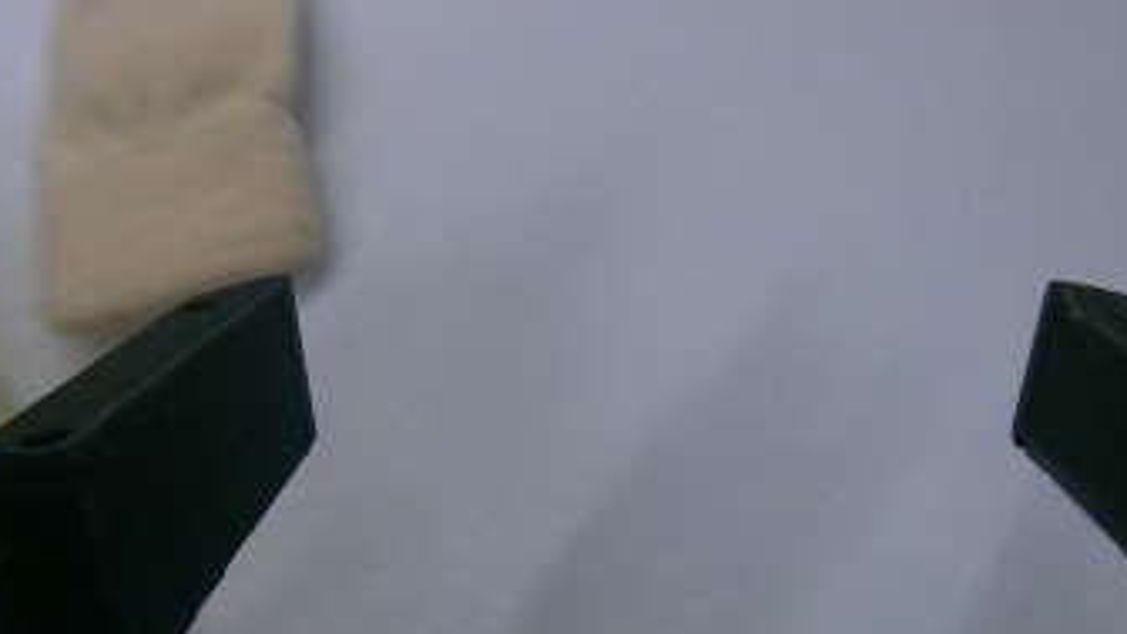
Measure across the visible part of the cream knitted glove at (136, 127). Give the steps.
Real size: about 7.4 cm
Endpoints: (41, 127), (300, 127)
Apparent size = 300 - 41 = 259 px
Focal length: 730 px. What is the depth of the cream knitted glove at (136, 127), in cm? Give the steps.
Distance = focal length * real size / apparent size = 730 * 7.4 / 259 = 20.9 cm
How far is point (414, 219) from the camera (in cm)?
20.7
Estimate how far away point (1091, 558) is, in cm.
14.7
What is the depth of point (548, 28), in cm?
24.1
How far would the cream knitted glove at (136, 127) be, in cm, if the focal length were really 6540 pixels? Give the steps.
Distance = focal length * real size / apparent size = 6540 * 7.4 / 259 = 186.9 cm
